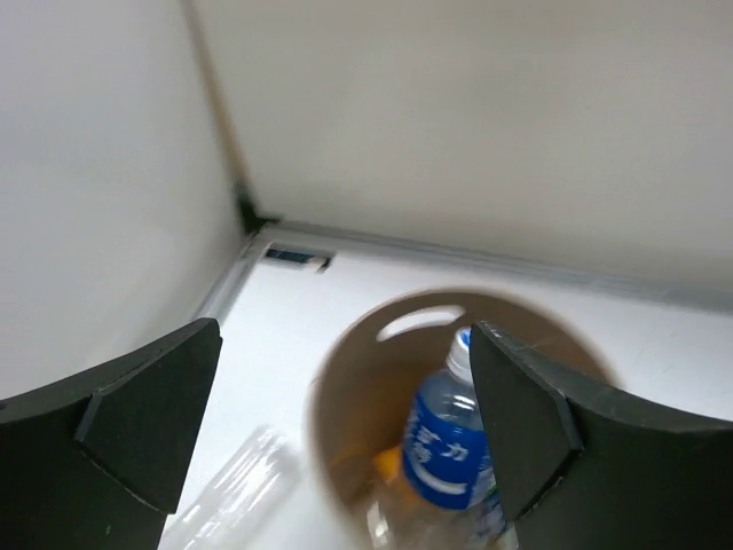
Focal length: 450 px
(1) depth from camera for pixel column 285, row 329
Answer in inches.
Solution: 24.1 in.
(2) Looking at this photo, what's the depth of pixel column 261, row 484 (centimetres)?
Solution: 48.7 cm.
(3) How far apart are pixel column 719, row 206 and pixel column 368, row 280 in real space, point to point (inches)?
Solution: 16.9 in.
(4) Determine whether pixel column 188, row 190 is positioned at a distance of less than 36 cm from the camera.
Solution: No.
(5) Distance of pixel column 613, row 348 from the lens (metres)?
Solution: 0.543 m.
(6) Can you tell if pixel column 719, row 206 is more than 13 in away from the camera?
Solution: Yes.
